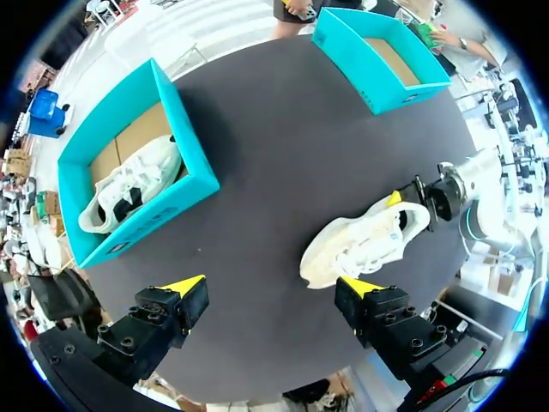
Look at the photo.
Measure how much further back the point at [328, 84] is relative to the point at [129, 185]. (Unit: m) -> approximately 0.099 m
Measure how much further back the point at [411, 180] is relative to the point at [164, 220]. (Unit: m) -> approximately 0.055 m
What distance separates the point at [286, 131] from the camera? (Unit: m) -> approximately 0.354 m
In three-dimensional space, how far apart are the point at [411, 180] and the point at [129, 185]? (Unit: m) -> approximately 0.639 m
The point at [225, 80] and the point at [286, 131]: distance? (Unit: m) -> approximately 0.205 m
